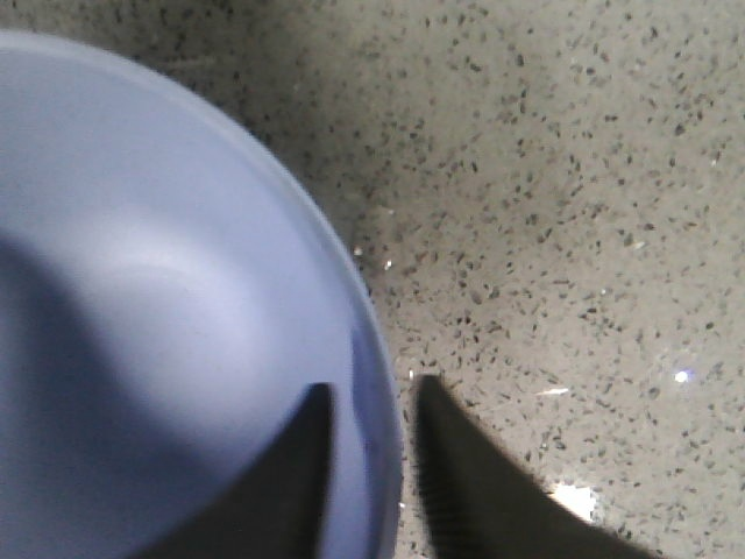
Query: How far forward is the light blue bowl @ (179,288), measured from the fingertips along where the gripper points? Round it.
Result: 2 inches.
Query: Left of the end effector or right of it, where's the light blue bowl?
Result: Left.
